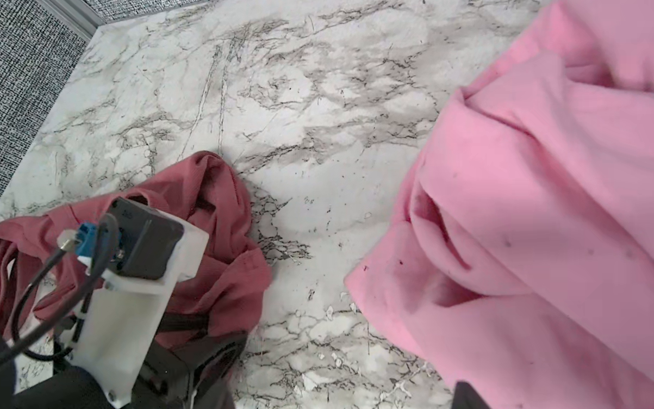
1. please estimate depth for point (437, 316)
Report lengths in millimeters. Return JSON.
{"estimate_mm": 175}
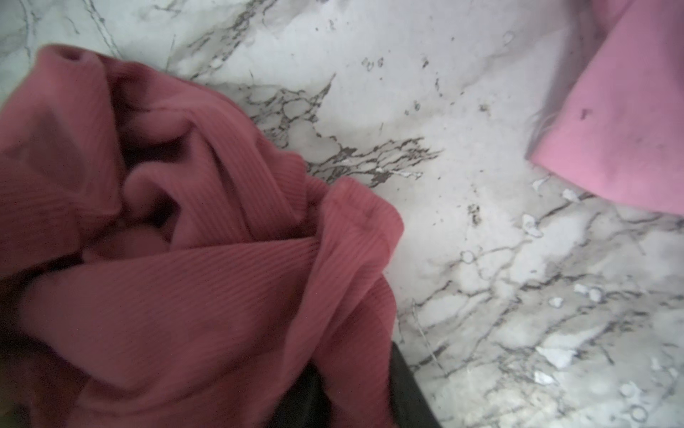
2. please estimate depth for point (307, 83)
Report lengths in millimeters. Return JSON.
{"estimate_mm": 111}
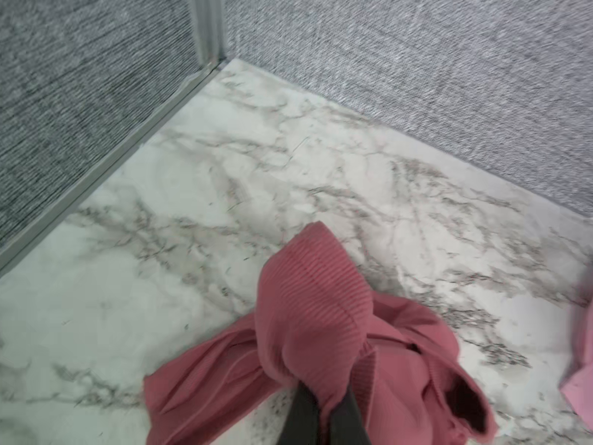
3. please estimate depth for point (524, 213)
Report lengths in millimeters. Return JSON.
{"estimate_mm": 405}
